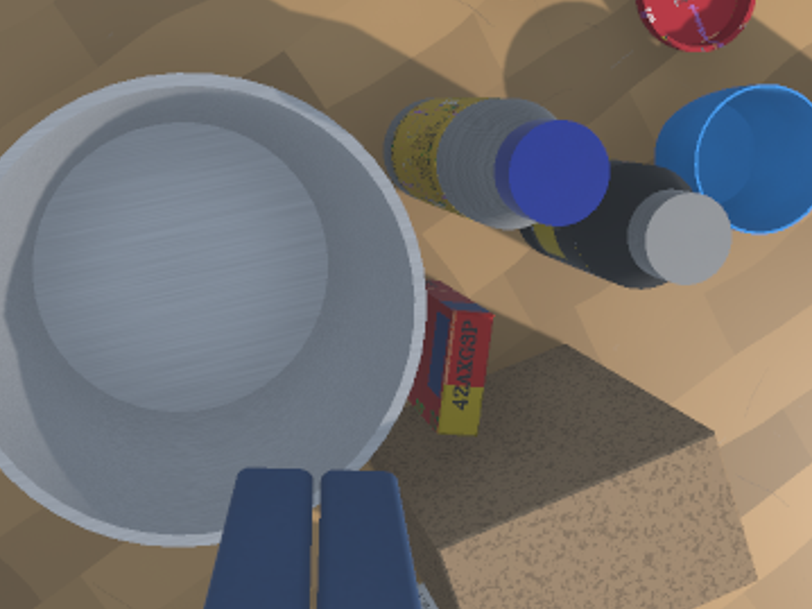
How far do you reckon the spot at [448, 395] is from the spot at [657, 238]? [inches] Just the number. 3.5
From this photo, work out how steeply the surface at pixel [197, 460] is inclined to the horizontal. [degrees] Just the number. 80
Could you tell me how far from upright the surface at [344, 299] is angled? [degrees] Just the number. 14
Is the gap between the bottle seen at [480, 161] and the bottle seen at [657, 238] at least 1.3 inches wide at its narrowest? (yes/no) no
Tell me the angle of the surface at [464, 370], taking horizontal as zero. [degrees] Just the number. 0
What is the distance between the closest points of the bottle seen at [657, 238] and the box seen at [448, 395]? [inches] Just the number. 1.5
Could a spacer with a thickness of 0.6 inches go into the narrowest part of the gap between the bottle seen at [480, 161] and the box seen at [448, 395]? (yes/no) yes
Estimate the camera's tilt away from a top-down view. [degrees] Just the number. 18
